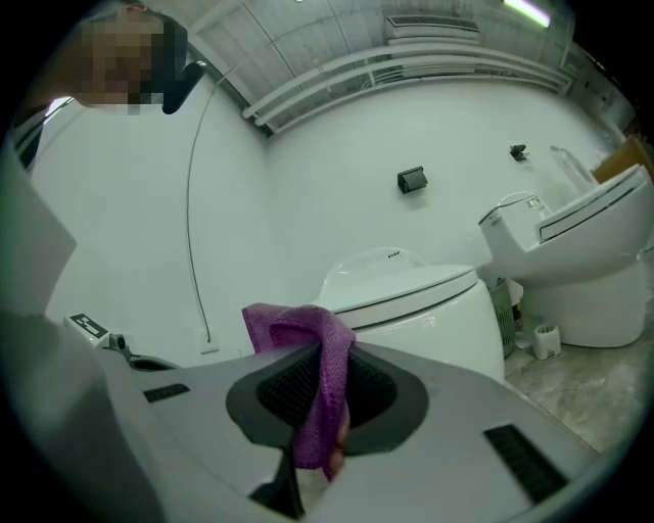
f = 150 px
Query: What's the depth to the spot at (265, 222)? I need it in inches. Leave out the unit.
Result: 48.4
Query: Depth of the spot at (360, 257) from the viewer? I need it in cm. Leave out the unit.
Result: 65.8
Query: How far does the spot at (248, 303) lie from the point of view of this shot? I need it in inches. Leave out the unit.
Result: 32.3
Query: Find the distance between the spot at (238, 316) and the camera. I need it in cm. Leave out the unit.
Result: 72.4
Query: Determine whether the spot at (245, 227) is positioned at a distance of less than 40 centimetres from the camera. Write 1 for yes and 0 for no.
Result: 0
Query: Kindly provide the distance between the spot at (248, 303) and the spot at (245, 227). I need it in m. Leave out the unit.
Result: 0.530
